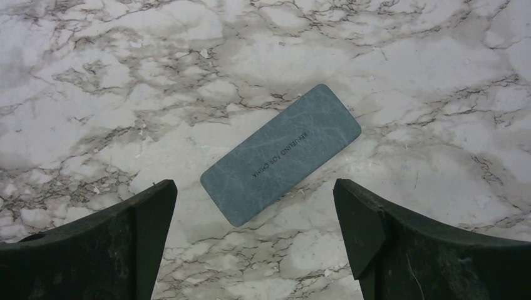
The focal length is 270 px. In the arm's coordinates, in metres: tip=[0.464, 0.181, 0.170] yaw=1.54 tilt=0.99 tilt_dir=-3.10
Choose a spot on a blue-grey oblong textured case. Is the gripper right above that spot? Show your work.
Blue-grey oblong textured case: at (255, 174)
Where the gripper would land: (272, 183)
Offset right in the picture ≈ -0.017 m
Offset up in the picture ≈ 0.008 m
Picture right, in the arm's axes = (cos(yaw), sin(yaw)) = (cos(1.54), sin(1.54)) = (0.031, 1.000)
Picture up, in the arm's axes = (-sin(yaw), cos(yaw)) = (-1.000, 0.031)
Move = offset right × picture right + offset up × picture up = -0.017 × (0.031, 1.000) + 0.008 × (-1.000, 0.031) = (-0.009, -0.017) m
Goal = tip + move = (0.464, 0.181) + (-0.009, -0.017) = (0.455, 0.164) m
Length of the move = √((-0.009)² + (-0.017)²) = 0.019 m
Lined up (within 0.02 m)? 0.019 < 0.02, so yes
